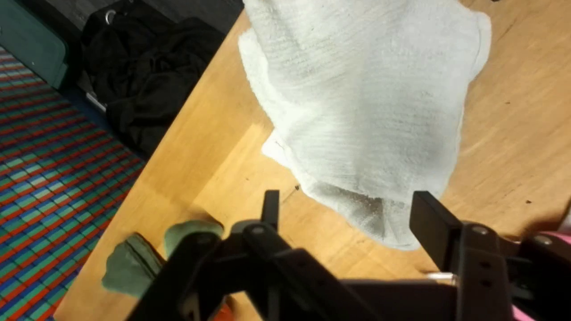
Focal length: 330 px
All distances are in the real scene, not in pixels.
point-to-point distance the spot at x=342, y=275–the spot at x=401, y=253:
7.1cm
farther from lens, the spot at x=311, y=237 or the spot at x=401, y=240:
the spot at x=311, y=237
the spot at x=69, y=228 z-depth:
88.5cm
d(the spot at x=401, y=240, the spot at x=69, y=228):
93.1cm
